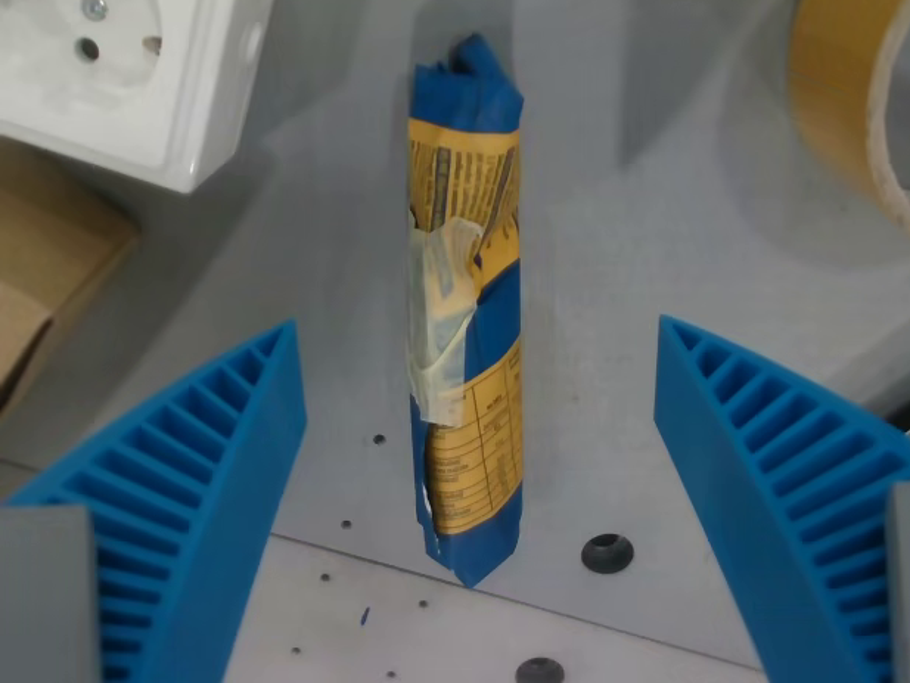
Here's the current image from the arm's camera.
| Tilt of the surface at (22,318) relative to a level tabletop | 16° |
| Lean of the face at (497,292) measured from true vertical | 30° |
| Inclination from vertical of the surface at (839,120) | 0° |
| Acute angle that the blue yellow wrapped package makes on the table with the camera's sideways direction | 87° |
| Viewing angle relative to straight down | 27° |
